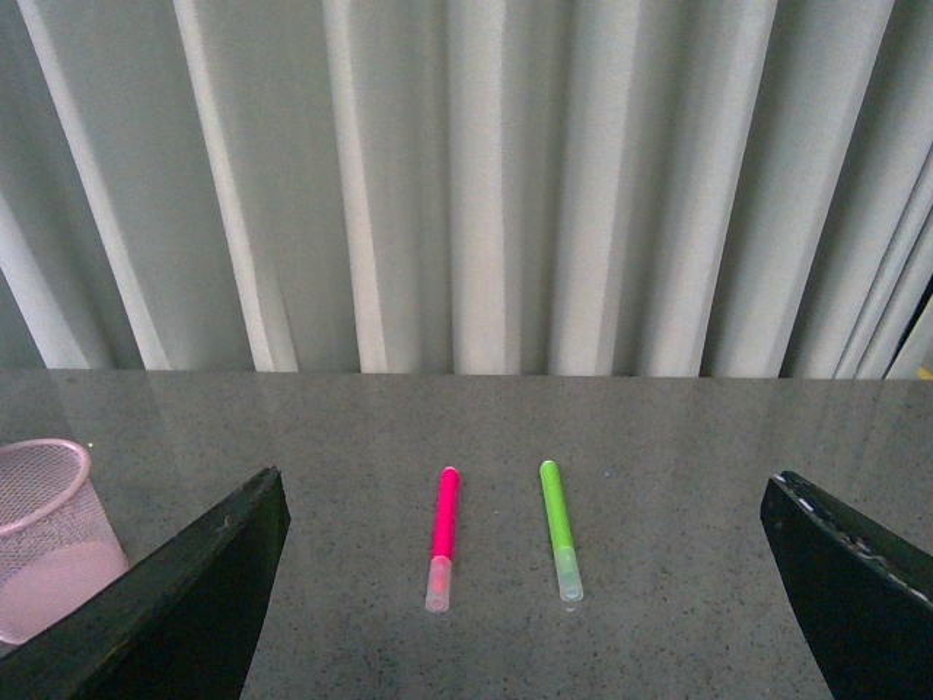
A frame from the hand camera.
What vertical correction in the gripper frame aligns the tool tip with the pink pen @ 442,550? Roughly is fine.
Down: 26 centimetres.

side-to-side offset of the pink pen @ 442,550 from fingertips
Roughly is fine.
Left: 3 centimetres.

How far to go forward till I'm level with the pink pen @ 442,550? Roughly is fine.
22 centimetres.

